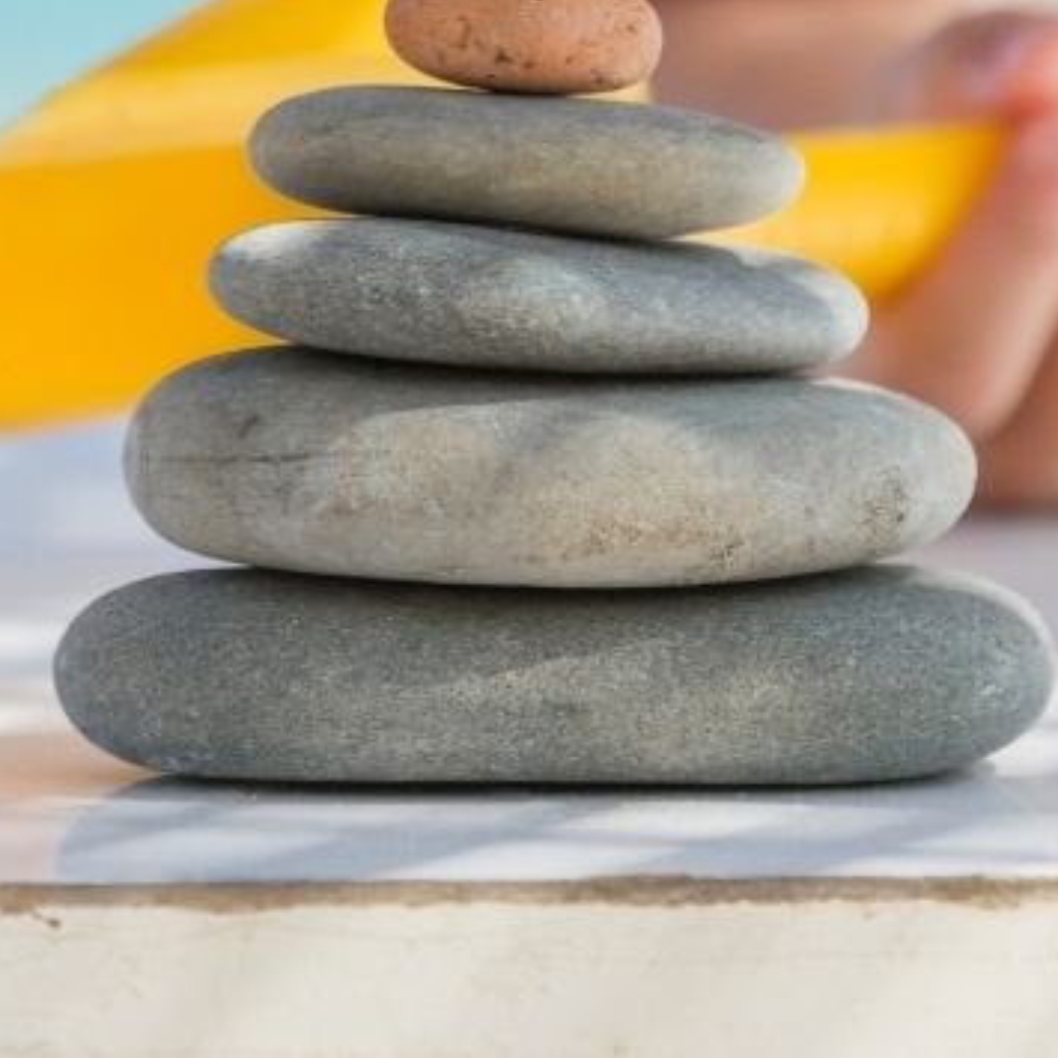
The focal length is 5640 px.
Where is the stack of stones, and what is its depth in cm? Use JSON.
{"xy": [540, 457], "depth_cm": 64.5}
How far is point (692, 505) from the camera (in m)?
0.65
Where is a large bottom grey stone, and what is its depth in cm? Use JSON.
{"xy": [558, 683], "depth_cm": 64.9}
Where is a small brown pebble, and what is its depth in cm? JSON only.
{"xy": [523, 28], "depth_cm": 66.3}
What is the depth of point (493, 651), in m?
0.65
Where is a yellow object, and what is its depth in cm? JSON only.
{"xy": [168, 189], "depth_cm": 77.1}
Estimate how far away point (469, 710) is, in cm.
64.9
